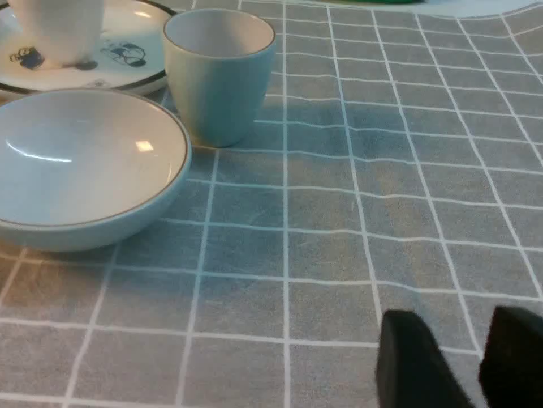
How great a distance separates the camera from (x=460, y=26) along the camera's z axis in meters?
0.567

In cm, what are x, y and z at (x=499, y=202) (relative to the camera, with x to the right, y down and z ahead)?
(15.6, -0.1, 35.3)

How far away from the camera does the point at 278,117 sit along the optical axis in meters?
0.407

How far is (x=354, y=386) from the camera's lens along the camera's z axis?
9.57 inches

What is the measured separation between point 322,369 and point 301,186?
136mm

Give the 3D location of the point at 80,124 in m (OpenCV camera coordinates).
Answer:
(-0.124, -0.052, 0.335)

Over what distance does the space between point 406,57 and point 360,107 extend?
111 millimetres

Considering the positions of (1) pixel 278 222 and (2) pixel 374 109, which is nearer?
(1) pixel 278 222

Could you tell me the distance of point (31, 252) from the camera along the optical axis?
28.5 centimetres

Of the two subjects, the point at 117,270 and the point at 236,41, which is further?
the point at 236,41

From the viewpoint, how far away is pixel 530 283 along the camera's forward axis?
0.987 ft

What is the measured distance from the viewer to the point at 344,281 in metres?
0.289

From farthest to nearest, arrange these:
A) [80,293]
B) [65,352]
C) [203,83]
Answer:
[203,83] > [80,293] > [65,352]

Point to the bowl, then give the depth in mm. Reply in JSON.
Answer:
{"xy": [65, 164], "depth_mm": 328}

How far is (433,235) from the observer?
323 millimetres

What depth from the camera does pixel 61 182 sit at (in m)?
0.325

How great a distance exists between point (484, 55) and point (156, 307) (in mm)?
423

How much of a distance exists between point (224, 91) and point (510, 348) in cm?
25.8
